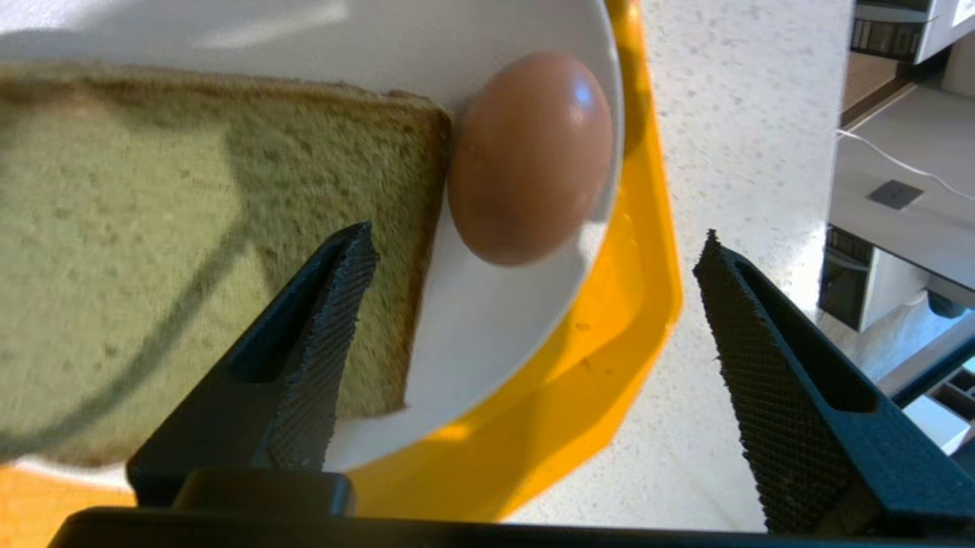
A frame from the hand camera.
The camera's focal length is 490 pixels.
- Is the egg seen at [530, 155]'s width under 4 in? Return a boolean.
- true
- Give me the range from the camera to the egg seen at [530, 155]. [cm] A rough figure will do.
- 12 cm
